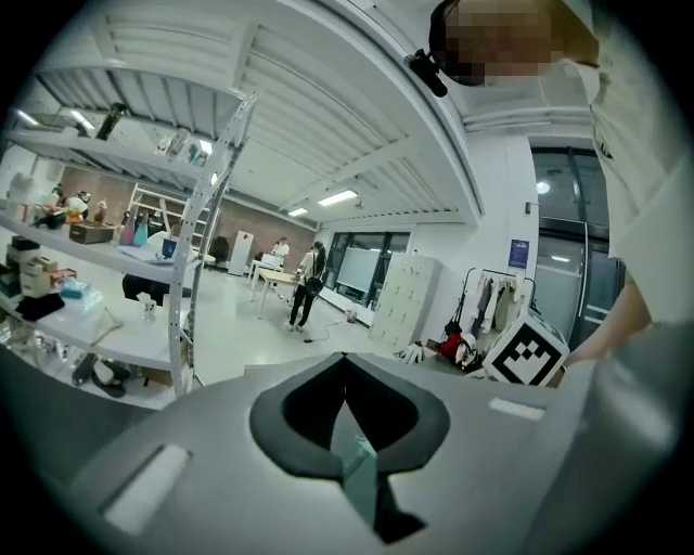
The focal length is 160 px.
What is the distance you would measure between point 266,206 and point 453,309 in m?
5.99

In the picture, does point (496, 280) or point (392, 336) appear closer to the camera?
point (496, 280)

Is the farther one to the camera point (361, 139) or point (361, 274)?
point (361, 274)

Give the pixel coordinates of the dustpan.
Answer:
[356,460]

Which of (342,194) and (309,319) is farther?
(309,319)

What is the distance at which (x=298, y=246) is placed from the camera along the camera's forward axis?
232.12 inches

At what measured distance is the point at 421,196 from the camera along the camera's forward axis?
276.8 cm

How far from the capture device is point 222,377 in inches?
44.15

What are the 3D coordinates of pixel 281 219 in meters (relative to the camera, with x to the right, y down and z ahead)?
(-2.379, -1.941, 5.437)

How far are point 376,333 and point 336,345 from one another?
937 millimetres

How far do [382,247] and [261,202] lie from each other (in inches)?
165.07

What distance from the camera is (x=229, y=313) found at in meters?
2.37

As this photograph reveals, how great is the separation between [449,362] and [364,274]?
3.19 m

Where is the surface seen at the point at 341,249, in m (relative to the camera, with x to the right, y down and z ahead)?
(-0.248, -0.820, 5.502)

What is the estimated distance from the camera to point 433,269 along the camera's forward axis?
264.5cm

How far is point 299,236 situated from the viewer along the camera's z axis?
586.7 cm

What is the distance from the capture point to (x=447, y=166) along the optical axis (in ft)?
4.89

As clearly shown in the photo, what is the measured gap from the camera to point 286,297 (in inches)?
172.65
